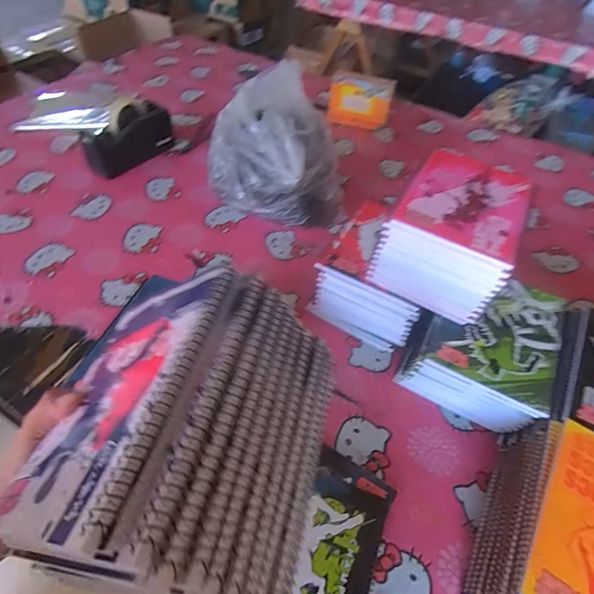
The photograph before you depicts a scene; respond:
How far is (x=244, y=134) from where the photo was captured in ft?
2.409

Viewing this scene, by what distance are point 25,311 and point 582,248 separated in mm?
1091

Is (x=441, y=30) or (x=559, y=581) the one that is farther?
(x=441, y=30)

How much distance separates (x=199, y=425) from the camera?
0.217m

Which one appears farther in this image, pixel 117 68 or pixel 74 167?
pixel 117 68

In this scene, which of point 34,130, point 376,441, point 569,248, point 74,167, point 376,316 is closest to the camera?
point 376,441

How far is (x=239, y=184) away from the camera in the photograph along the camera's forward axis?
2.452 feet

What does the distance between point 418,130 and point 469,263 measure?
0.814m

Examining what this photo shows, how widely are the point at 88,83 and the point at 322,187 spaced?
0.959m

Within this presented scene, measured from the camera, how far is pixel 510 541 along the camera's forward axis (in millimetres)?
401

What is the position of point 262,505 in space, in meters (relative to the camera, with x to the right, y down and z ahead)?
(-0.021, 0.124, 0.229)

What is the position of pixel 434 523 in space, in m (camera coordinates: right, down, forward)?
(0.169, 0.279, 0.477)

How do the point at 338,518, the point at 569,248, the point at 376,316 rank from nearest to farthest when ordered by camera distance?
1. the point at 338,518
2. the point at 376,316
3. the point at 569,248

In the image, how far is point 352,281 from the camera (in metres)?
0.582

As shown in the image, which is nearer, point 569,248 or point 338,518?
point 338,518

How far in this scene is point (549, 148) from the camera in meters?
1.108

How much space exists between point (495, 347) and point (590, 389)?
11.6cm

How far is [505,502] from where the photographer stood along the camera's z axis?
1.495ft

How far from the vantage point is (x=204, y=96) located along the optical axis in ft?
3.863

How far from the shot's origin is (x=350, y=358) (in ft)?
2.018

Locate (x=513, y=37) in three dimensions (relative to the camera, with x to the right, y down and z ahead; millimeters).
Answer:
(1022, -1225, 1827)

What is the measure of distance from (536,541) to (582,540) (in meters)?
0.047

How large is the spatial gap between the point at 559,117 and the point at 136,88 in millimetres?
2221
